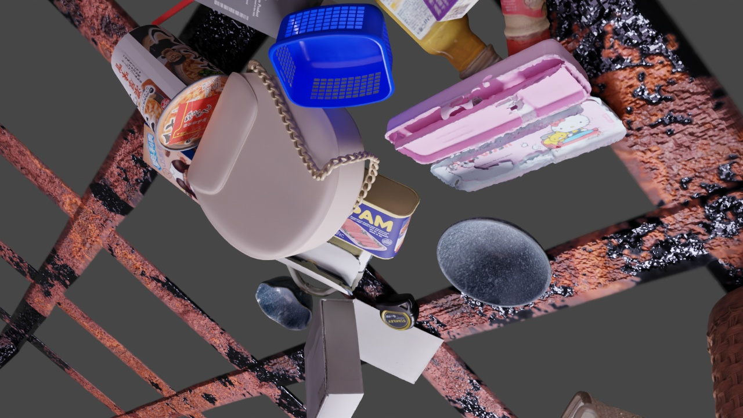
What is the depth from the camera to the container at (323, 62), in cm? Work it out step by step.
Edge pixels: (268, 54), (392, 54)
Physical size parallel to the image plane ≈ 12.5 cm
Size in pixels = 392 − 268 = 124 px
Focal length ≈ 530 px
Depth = focal length × physical size / size in pixels = 530 × 12.5 / 124 = 53.4 cm
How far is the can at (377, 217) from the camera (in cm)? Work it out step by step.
Edge pixels: (397, 182), (363, 250)
Physical size parallel to the image plane ≈ 10.0 cm
Size in pixels = √((397 − 363)² + (250 − 182)²) = 76 px
Depth = focal length × physical size / size in pixels = 530 × 10.0 / 76 = 69.7 cm
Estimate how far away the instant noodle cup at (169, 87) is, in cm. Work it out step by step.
Edge pixels: (113, 48), (208, 120)
Physical size parallel to the image plane ≈ 15.0 cm
Size in pixels = √((208 − 113)² + (120 − 48)²) = 119 px
Depth = focal length × physical size / size in pixels = 530 × 15.0 / 119 = 66.8 cm
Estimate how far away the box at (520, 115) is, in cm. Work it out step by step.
Edge pixels: (397, 151), (577, 61)
Physical size parallel to the image plane ≈ 20.4 cm
Size in pixels = √((577 − 397)² + (151 − 61)²) = 201 px
Depth = focal length × physical size / size in pixels = 530 × 20.4 / 201 = 53.8 cm
